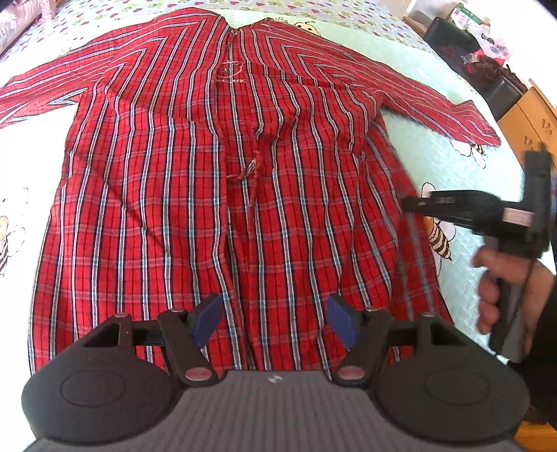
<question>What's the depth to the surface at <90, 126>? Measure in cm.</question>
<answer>23 cm</answer>
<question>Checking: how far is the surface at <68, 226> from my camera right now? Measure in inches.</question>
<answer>8 in</answer>
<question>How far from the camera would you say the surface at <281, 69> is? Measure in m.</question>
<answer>0.34 m</answer>
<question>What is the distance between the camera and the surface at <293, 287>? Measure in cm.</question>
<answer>22 cm</answer>
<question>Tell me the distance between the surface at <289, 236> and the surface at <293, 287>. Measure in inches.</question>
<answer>2 in</answer>
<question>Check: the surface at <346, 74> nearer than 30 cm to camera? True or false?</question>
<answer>False</answer>
